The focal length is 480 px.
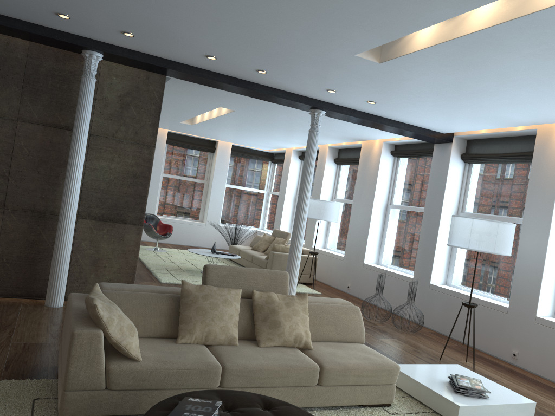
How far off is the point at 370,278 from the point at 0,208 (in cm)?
607

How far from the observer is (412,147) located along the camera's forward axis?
8736 mm

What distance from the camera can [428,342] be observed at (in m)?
6.51

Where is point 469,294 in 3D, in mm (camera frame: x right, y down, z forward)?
(2749, 1240, 6896)

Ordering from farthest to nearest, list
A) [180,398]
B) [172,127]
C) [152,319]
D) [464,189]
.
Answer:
[172,127] > [464,189] > [152,319] > [180,398]

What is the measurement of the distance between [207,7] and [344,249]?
7276 mm

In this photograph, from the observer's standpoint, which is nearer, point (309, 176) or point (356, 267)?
point (309, 176)

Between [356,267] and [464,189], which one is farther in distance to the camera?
[356,267]

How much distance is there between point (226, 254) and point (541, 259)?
5353 millimetres

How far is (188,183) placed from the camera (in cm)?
1343

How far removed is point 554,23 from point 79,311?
3.74 metres

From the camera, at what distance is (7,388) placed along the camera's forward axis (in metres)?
3.25

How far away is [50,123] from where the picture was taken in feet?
18.1

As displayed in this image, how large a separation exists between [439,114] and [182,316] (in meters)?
4.30

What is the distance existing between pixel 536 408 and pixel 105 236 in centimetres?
497

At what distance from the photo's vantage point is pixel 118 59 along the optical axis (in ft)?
18.1

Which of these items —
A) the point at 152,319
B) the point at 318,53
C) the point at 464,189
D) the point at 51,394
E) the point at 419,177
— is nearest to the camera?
the point at 51,394

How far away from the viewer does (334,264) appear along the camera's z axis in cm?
1001

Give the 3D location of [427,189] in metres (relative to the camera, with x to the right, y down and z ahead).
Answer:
(2.44, -0.30, 7.83)

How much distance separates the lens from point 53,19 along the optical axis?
187 inches

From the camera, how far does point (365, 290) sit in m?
8.94

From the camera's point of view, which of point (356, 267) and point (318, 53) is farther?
point (356, 267)

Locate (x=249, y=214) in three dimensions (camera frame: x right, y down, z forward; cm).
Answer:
(-84, 20, 1424)
